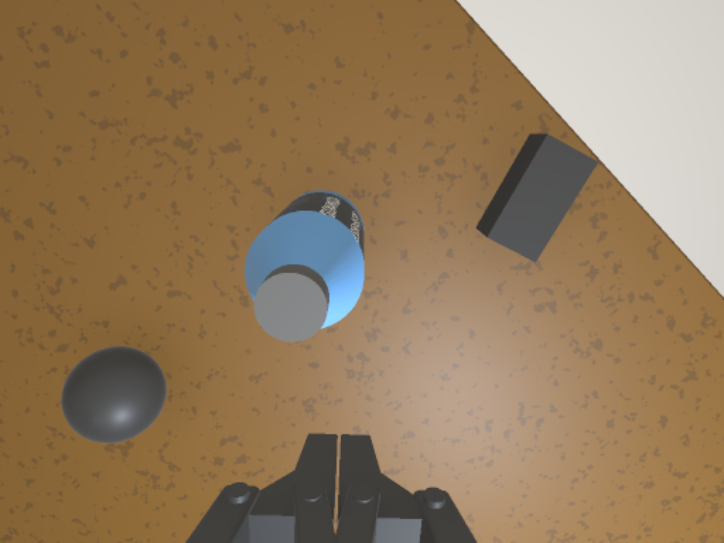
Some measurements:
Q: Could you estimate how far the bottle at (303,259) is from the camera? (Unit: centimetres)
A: 21.3
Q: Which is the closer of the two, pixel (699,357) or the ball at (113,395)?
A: ball at (113,395)
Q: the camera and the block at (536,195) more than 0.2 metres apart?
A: yes
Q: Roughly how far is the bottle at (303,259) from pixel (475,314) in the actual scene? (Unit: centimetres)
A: 19.1
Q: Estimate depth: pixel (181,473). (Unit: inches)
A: 15.9
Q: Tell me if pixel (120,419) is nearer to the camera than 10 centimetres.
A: no
